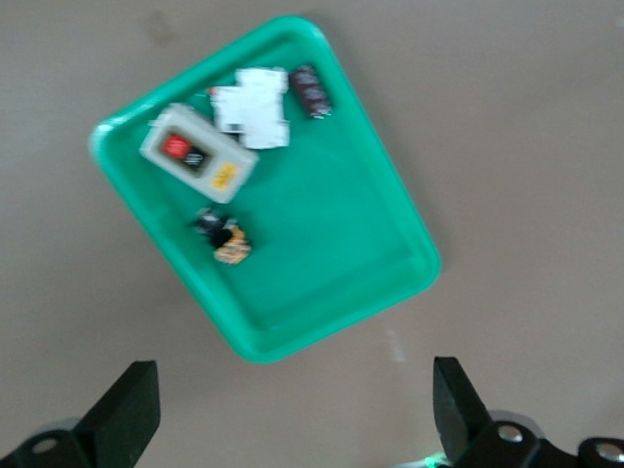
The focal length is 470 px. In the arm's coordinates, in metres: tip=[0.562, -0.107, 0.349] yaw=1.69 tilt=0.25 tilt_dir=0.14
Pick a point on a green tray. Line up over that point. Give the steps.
Green tray: at (325, 210)
Where the gripper would land: (315, 140)
Error right in the image ≈ 0.009 m
Error up in the image ≈ -0.081 m
Image right, in the arm's axes = (cos(yaw), sin(yaw)) = (cos(1.69), sin(1.69)) = (-0.119, 0.993)
Image up, in the arm's axes = (-sin(yaw), cos(yaw)) = (-0.993, -0.119)
Move = error right × image right + error up × image up = 0.009 × (-0.119, 0.993) + (-0.081) × (-0.993, -0.119) = (0.079, 0.019) m
Target = tip + move = (0.562, -0.107) + (0.079, 0.019) = (0.641, -0.088) m
Length of the move = √(0.079² + 0.019²) = 0.081 m
Lined up to begin with (within 0.02 m)? 0.081 ≥ 0.02, so no
